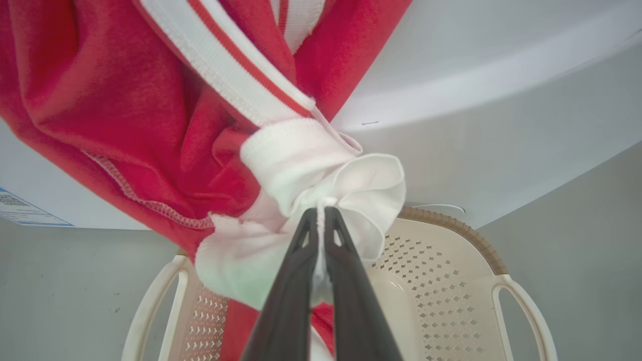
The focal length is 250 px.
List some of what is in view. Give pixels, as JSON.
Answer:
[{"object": "blue label", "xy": [25, 210]}]

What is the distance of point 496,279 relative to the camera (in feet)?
0.673

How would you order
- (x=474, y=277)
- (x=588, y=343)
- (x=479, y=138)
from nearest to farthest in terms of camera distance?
(x=479, y=138)
(x=474, y=277)
(x=588, y=343)

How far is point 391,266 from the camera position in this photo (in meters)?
0.318

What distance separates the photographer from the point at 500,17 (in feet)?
0.373

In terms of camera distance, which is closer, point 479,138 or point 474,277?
point 479,138

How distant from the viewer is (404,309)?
0.306 m

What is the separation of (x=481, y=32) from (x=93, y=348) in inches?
17.29

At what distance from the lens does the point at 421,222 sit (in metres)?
0.247

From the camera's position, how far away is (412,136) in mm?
170

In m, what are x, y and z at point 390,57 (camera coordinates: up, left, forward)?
(0.076, -0.038, 0.133)

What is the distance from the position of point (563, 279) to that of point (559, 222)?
0.127 m

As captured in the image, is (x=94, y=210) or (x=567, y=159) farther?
(x=94, y=210)

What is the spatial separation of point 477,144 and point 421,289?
0.584 ft

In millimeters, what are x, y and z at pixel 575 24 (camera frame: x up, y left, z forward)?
(82, -121, 107)

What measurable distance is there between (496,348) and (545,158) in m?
0.165

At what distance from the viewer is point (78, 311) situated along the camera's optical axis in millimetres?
265

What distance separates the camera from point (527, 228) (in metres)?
0.462
